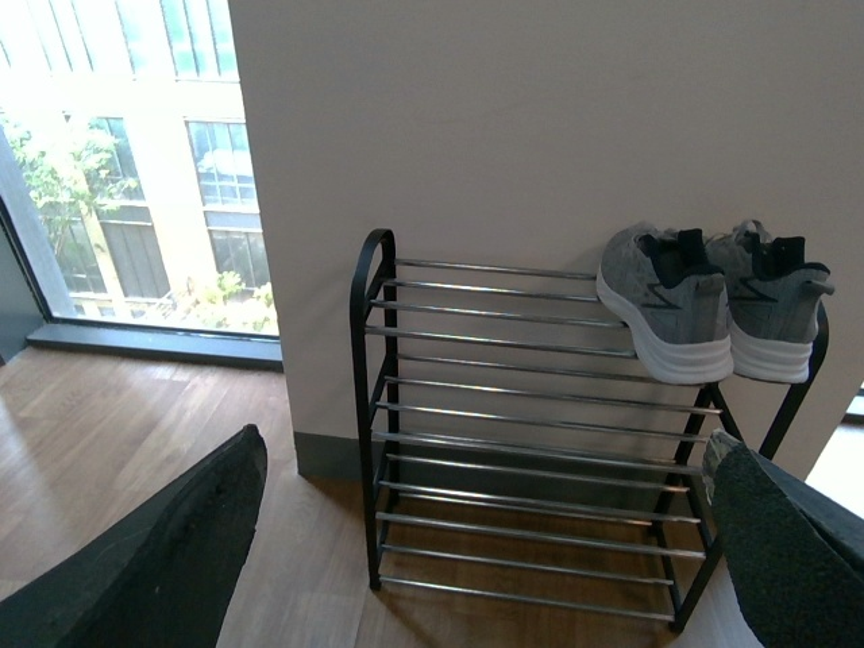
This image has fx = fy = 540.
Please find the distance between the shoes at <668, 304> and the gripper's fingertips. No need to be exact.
Around 17 inches
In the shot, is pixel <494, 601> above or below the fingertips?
Below
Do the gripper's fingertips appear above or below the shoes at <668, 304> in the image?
Below
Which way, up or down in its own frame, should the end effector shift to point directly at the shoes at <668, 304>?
Down
